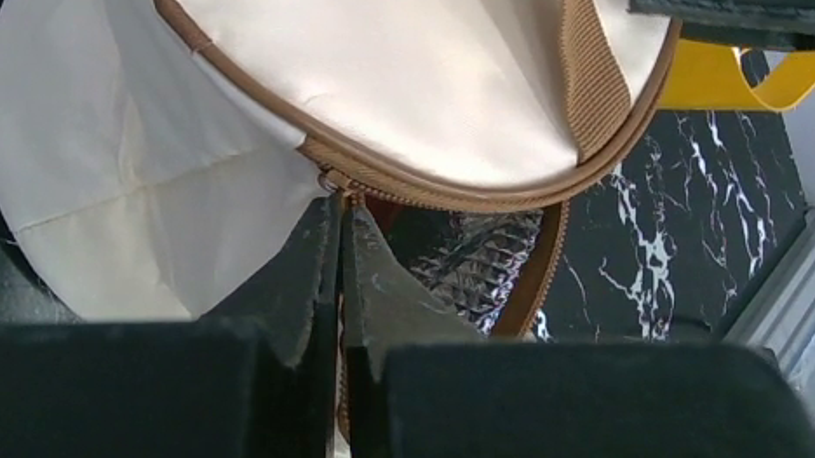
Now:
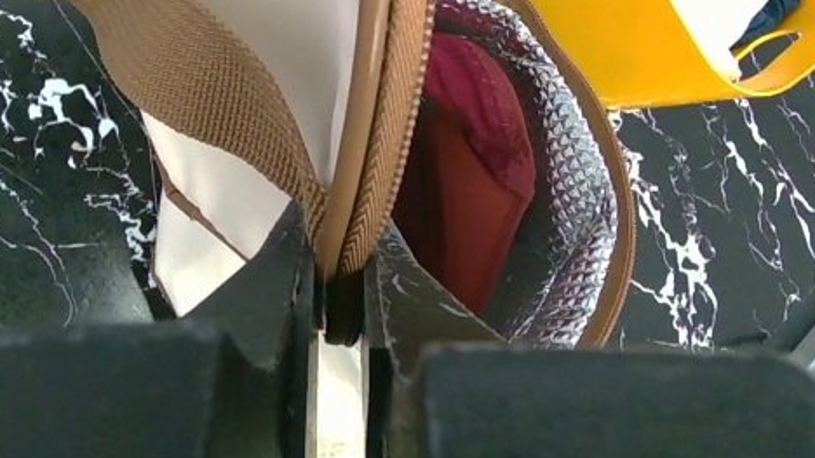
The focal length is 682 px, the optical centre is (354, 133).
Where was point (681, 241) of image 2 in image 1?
[651, 238]
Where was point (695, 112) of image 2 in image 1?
[670, 113]
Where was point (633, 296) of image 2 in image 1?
[605, 294]
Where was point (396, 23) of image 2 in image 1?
moved
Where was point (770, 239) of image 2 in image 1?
[718, 237]
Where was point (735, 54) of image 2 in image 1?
hidden
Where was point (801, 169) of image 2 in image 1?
[747, 171]
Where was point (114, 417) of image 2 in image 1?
on the gripper
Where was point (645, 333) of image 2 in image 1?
[616, 328]
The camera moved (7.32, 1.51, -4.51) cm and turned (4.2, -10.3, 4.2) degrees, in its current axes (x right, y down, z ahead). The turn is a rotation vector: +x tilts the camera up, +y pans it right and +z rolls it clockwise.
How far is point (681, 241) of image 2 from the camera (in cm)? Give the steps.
Same point in image 1: (651, 238)
Lens distortion: small
Without the rotation = (651, 238) rotated by (-4.2, 10.3, -4.2) degrees = (827, 274)
Parallax in x = 827 − 681 = 146 px
Pixels from centre = 827 − 354 = 473 px
Depth = (focal length × move right − pixels from centre × move ahead) / parallax = (682 × 7.32 − 473 × (-4.51)) / 146 = (4992.24 − (-2133.23)) / 146 = 7125.47 / 146 = 48.8 cm
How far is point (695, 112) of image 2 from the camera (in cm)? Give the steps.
Same point in image 1: (670, 113)
Lens distortion: small
Without the rotation = (670, 113) rotated by (-4.2, 10.3, -4.2) degrees = (833, 133)
Parallax in x = 833 − 695 = 138 px
Pixels from centre = 833 − 354 = 479 px
Depth = (focal length × move right − pixels from centre × move ahead) / parallax = (682 × 7.32 − 479 × (-4.51)) / 138 = (4992.24 − (-2160.29)) / 138 = 7152.53 / 138 = 51.8 cm
